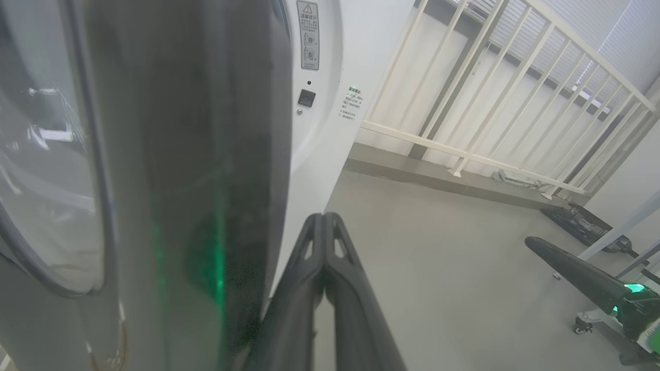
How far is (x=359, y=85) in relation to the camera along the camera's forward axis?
0.403 m

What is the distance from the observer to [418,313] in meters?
0.784

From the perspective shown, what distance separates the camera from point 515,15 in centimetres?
97.5

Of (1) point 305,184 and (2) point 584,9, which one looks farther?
(2) point 584,9

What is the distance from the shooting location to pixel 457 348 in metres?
0.733

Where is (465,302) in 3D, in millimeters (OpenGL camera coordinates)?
(414, -361, -892)

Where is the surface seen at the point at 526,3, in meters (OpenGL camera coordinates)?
(0.661, 0.612, -0.904)

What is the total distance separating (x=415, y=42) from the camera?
3.301 ft

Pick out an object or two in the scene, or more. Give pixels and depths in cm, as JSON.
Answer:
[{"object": "white railing", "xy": [481, 54], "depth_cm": 106.5}]

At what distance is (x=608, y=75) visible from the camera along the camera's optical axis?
4.066ft

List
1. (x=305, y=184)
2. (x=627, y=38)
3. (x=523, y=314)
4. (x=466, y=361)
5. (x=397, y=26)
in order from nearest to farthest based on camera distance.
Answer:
1. (x=397, y=26)
2. (x=305, y=184)
3. (x=466, y=361)
4. (x=523, y=314)
5. (x=627, y=38)

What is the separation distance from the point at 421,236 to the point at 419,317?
406mm

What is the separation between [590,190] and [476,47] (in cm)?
133.8

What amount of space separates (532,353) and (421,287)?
0.342 m

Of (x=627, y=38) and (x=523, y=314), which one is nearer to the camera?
(x=523, y=314)

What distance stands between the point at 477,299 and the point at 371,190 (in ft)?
1.926

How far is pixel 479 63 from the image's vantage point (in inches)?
43.14

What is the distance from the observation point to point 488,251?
1.224 metres
